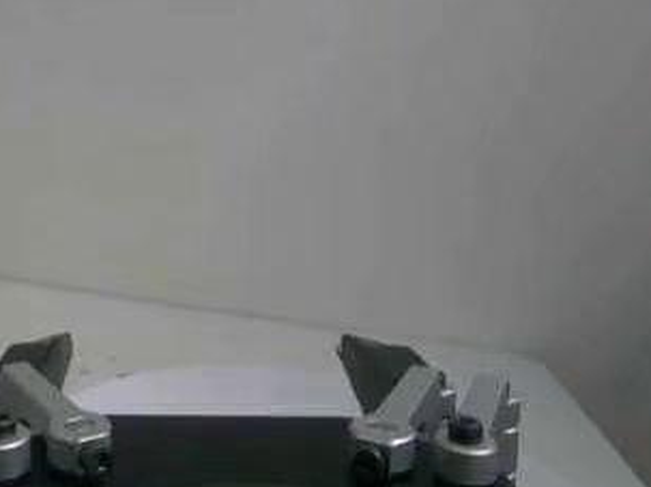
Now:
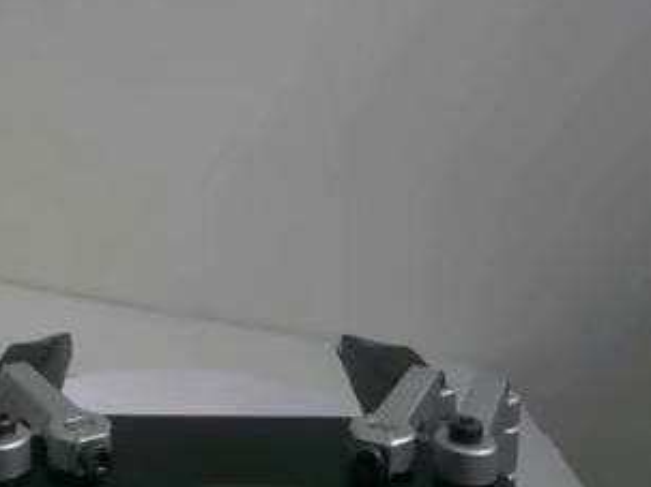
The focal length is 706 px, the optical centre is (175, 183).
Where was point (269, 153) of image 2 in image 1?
[306, 151]
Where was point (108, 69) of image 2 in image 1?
[145, 74]
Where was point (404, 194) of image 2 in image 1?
[443, 186]
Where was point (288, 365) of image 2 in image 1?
[333, 359]
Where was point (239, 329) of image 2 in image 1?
[282, 324]
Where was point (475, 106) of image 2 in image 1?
[511, 97]
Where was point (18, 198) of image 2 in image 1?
[61, 203]
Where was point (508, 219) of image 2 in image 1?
[547, 208]
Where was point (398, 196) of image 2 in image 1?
[436, 189]
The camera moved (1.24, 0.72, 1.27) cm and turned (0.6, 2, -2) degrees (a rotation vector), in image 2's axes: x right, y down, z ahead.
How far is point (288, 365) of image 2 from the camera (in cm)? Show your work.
Match in image 1: (333, 359)
Lens distortion: small
With the camera's turn undone = (333, 359) rotated by (-0.6, -2, 2) degrees = (301, 371)
Shift in x = 301 - 288 = 13 px
Pixels from centre = 301 - 175 = 126 px
Depth = (focal length × move right - pixels from centre × move ahead) / shift = (706 × 1.24 - 126 × 1.27) / 13 = (875.44 - 160.02) / 13 = 715.42 / 13 = 55.0 cm
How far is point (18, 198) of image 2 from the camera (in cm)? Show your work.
Match in image 1: (61, 203)
Lens distortion: small
With the camera's turn undone = (61, 203) rotated by (-0.6, -2, 2) degrees = (35, 206)
Shift in x = 35 - 18 = 17 px
Pixels from centre = 35 - 175 = -140 px
Depth = (focal length × move right - pixels from centre × move ahead) / shift = (706 × 1.24 - (-140) × 1.27) / 17 = (875.44 - (-177.8)) / 17 = 1053.24 / 17 = 62.0 cm
